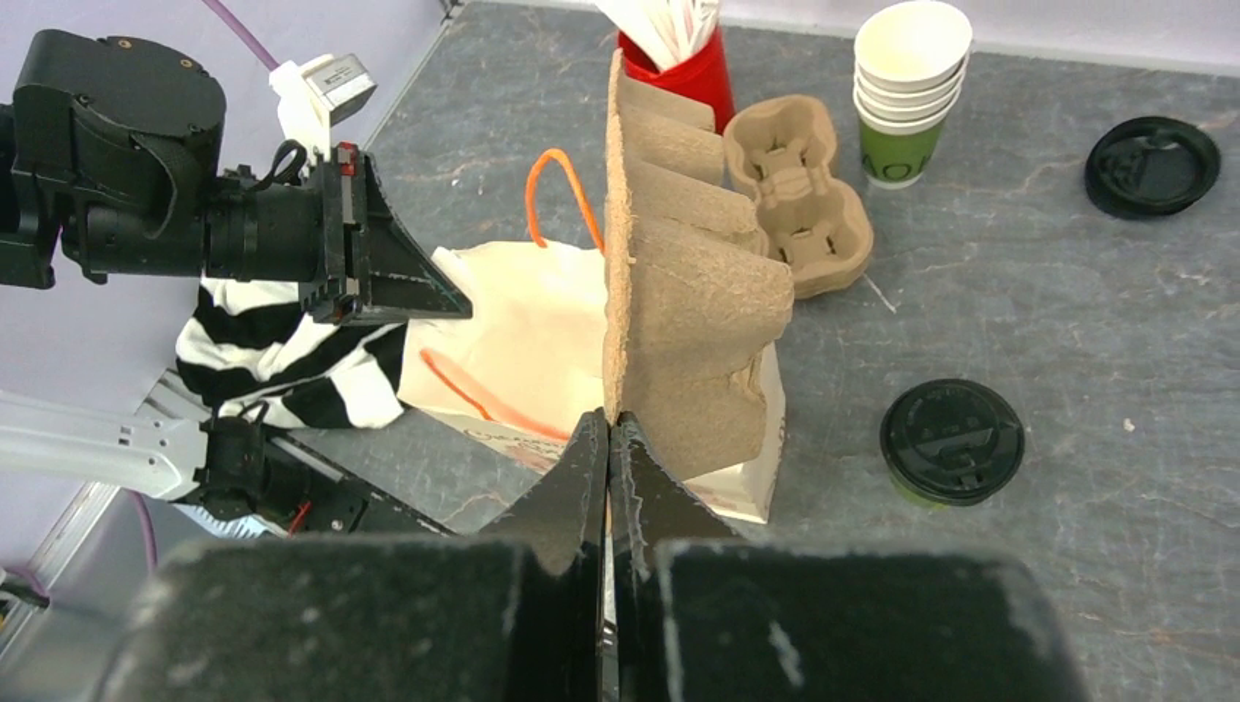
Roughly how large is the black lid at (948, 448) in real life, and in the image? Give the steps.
Real size ≈ 8.7 cm
Endpoints: (932, 499), (971, 382)
Size in pixels = sqrt((971 - 932)^2 + (499 - 382)^2) = 123 px
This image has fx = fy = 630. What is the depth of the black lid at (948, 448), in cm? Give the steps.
Distance = focal length * real size / size in pixels = 630 * 8.7 / 123 = 44.6 cm
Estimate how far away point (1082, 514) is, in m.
0.49
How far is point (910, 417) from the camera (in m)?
0.45
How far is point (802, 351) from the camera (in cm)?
60.9
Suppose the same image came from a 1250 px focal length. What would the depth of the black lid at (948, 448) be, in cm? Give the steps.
Distance = focal length * real size / size in pixels = 1250 * 8.7 / 123 = 88.4 cm
